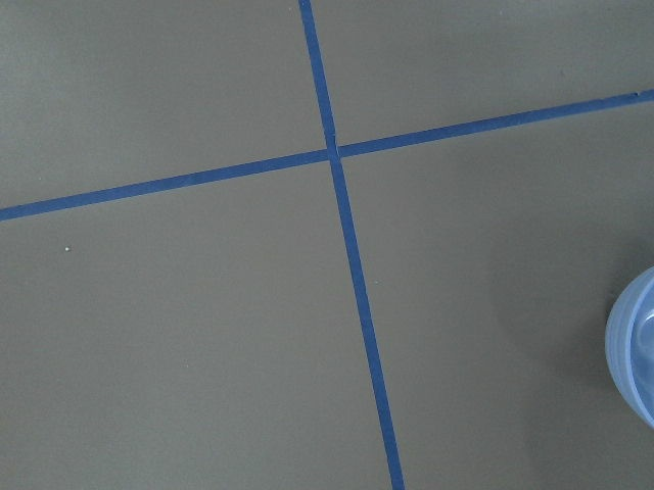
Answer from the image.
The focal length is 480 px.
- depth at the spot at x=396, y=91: 40 centimetres
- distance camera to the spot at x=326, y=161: 39 centimetres
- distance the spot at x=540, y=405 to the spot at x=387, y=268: 17 centimetres
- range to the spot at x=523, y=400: 39 centimetres
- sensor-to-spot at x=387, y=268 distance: 39 centimetres
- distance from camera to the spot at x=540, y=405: 39 centimetres
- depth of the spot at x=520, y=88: 40 centimetres
